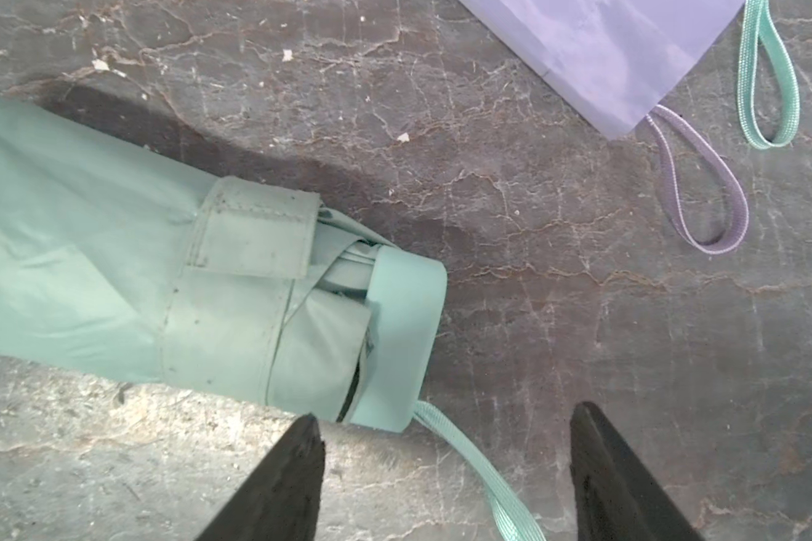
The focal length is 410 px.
Prompt: Give me the side offset to the sheathed mint umbrella near (x=46, y=243), measured from the fingertips. Use metres. No need to be exact.
Response: left by 0.10

Prompt: From the gripper's perspective, how far above or below its aim is the sheathed mint umbrella near (x=46, y=243) (metres)? No need to be exact.
Response: up by 0.04

Prompt: Tool tip moves 0.011 m along its heading. Still short of the sheathed mint umbrella near (x=46, y=243) afterwards?
Response: Yes

